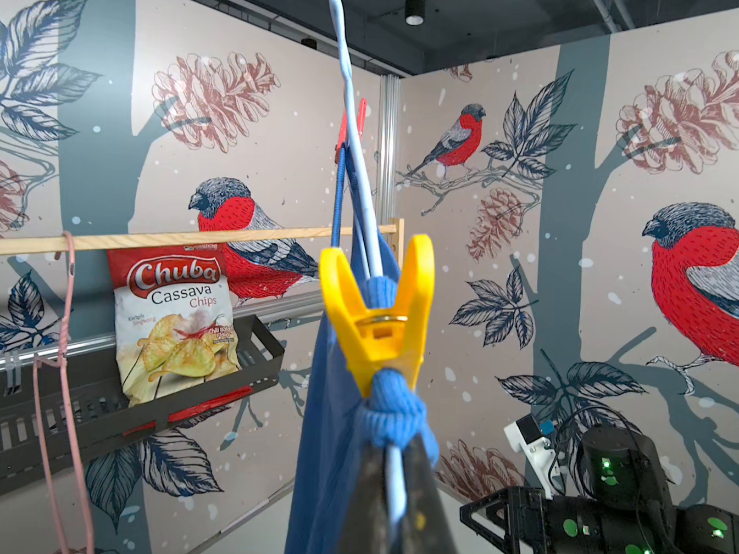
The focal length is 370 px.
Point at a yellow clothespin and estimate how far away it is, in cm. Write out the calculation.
Pixel: (382, 335)
Edge pixels: (333, 324), (429, 310)
Size in pixels = sqrt((429 - 333)^2 + (324 - 310)^2) = 97 px
Real size: about 2.3 cm
Depth = focal length * real size / size in pixels = 370 * 2.3 / 97 = 8.8 cm
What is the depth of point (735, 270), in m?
0.575
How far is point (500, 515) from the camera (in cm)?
46.4
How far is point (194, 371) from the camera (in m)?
0.552
